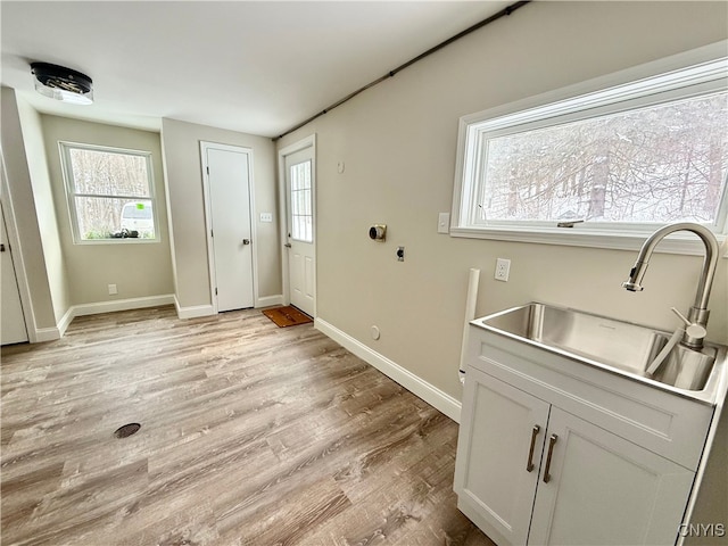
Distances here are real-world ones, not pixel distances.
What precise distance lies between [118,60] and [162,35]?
60 centimetres

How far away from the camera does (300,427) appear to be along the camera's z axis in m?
1.84

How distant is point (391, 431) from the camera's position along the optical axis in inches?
71.7

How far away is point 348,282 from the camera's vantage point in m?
2.83

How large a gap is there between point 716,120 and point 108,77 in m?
3.72

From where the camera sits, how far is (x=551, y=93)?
133 centimetres

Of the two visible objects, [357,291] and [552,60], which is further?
[357,291]

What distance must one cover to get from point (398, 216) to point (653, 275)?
1.44 metres

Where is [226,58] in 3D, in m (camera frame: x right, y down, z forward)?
(-0.95, -1.48, 1.97)

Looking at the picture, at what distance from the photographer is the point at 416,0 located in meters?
1.41

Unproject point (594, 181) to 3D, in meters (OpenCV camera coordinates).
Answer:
(1.10, -0.44, 1.37)

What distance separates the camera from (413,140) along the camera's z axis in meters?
1.99

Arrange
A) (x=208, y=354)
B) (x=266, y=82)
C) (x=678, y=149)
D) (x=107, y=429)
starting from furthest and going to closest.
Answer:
(x=208, y=354) > (x=266, y=82) > (x=107, y=429) > (x=678, y=149)

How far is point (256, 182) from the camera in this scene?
3.91 metres

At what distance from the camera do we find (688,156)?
1131 millimetres

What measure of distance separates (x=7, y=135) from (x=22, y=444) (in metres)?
2.72

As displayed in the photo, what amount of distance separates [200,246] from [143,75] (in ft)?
6.23

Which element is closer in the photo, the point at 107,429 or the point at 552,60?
the point at 552,60

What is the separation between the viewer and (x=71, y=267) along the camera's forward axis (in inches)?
140

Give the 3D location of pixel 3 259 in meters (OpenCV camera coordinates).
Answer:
(-3.42, -0.12, 2.71)

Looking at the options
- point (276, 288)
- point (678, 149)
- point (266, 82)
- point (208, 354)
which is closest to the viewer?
point (678, 149)

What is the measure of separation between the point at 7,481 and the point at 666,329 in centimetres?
311
